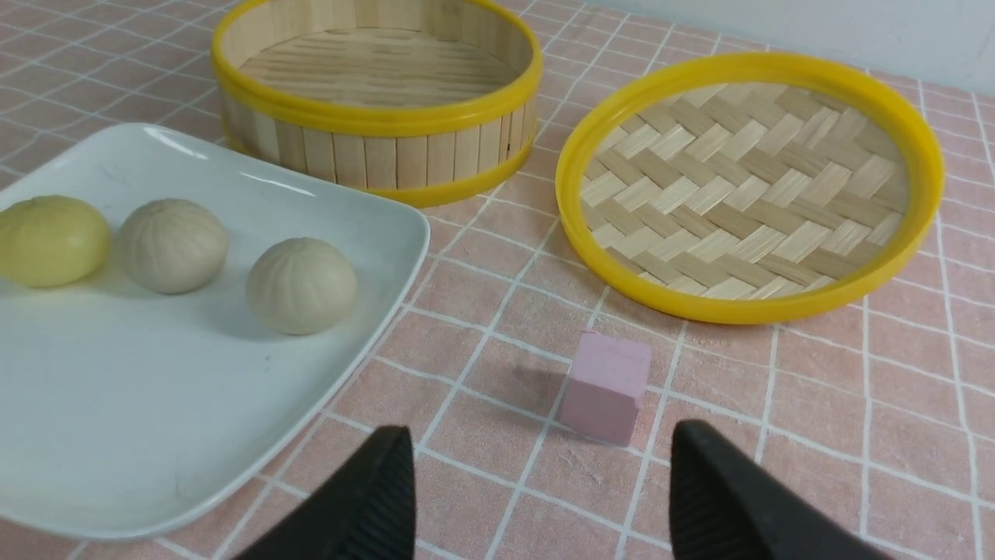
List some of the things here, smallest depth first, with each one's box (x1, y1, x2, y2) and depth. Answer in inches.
- pink block: [559, 330, 652, 446], 12.3 in
- white plastic tray: [0, 124, 429, 541], 12.5 in
- beige dumpling: [246, 238, 357, 335], 13.3 in
- beige dumpling: [117, 199, 229, 295], 13.8 in
- yellow-green dumpling: [0, 195, 112, 288], 13.9 in
- woven bamboo steamer lid: [557, 53, 943, 324], 18.1 in
- bamboo steamer basket: [211, 0, 542, 207], 19.9 in

